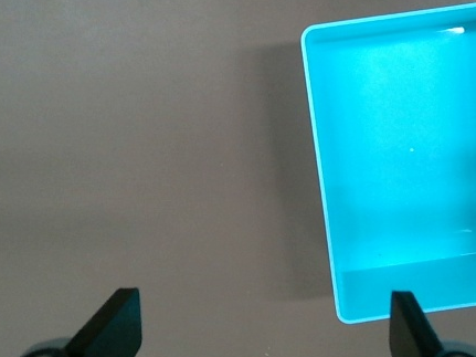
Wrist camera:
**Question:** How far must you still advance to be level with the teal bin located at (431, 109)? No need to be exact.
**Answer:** 36cm

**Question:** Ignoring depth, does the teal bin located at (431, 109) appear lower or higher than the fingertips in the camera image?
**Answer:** higher

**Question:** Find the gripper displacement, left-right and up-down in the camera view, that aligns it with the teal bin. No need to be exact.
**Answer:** 18cm to the right, 6cm up

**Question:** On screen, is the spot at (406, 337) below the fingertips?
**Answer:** yes

